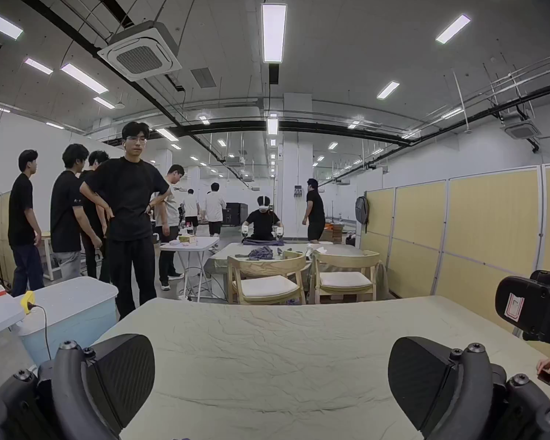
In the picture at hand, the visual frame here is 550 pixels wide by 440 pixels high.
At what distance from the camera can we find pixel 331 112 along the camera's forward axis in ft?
23.38

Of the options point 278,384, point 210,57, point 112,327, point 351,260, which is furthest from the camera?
point 210,57

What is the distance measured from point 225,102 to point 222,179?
10.377 ft

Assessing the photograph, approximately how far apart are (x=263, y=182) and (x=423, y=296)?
290.48 inches

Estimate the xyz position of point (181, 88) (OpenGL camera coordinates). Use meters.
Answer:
(-3.256, 4.690, -5.969)

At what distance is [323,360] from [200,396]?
46.2 centimetres

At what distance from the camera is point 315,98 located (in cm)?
697.5

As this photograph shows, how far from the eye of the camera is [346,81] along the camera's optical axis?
554.3 cm

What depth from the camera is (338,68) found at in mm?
4969

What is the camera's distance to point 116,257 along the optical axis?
121.9 cm

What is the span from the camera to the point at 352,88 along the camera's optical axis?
5.90 metres

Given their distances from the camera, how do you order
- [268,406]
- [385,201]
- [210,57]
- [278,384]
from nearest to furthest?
[268,406] < [278,384] < [385,201] < [210,57]

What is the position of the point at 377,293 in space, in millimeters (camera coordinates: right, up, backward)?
(1205, -840, -2151)

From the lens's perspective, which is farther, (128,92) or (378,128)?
(378,128)

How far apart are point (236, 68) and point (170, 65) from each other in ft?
11.57

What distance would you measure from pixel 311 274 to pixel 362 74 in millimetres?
6295

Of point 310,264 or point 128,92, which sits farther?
point 128,92

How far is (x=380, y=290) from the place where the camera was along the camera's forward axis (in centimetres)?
212.9

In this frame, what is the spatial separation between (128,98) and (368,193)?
8.00 meters

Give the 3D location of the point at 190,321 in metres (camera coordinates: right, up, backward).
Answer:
(-0.424, -0.501, -0.903)

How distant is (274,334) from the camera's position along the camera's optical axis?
2.766 feet

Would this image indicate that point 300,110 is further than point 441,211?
Yes

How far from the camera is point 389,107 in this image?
655.1cm
